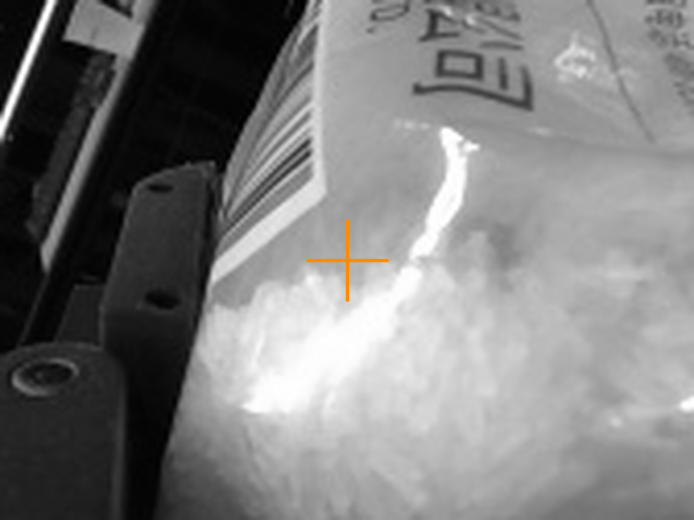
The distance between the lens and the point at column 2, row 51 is 1.61 m.
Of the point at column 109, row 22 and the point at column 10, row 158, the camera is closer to the point at column 109, row 22.
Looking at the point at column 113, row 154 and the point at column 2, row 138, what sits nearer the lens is the point at column 113, row 154.
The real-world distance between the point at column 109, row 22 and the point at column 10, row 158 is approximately 0.42 m.
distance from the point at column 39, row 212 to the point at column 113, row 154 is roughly 0.28 m
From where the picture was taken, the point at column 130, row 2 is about 1.50 m away.
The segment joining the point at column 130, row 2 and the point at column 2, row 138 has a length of 0.37 m.
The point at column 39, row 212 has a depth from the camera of 1.52 m.
